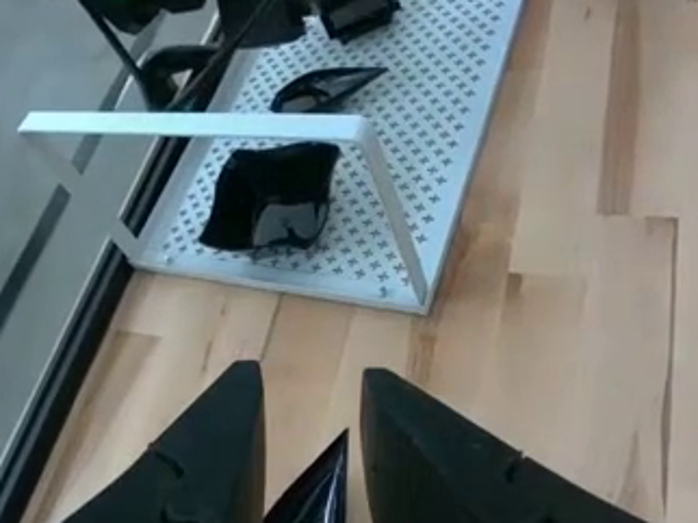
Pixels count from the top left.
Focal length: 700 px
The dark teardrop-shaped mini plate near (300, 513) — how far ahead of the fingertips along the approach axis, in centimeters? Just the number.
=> 20.9
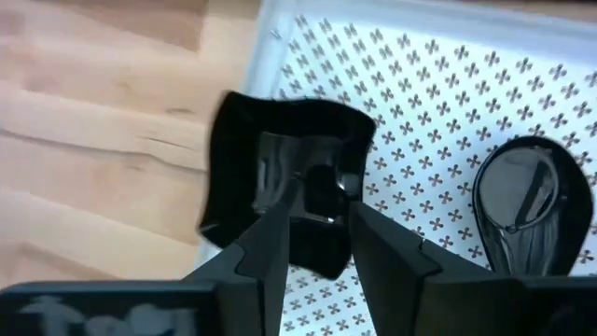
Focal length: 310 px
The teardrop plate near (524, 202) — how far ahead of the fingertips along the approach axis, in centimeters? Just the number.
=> 4.0
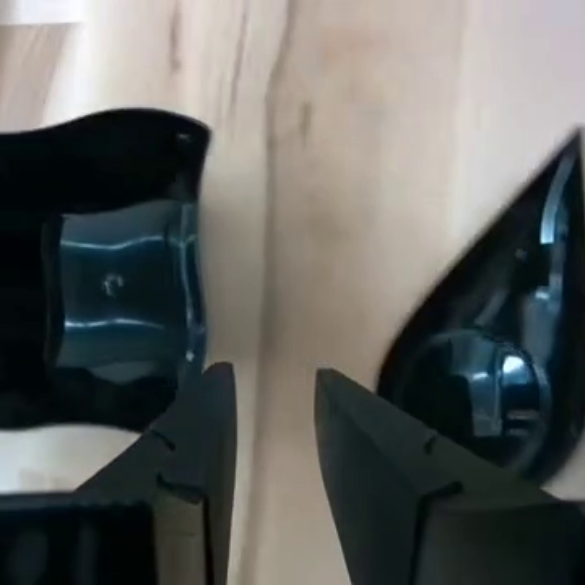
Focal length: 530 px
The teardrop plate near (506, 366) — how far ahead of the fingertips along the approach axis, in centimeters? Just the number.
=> 2.1
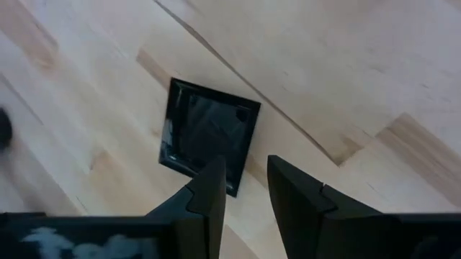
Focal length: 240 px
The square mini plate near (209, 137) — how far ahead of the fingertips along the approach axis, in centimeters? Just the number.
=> 5.1
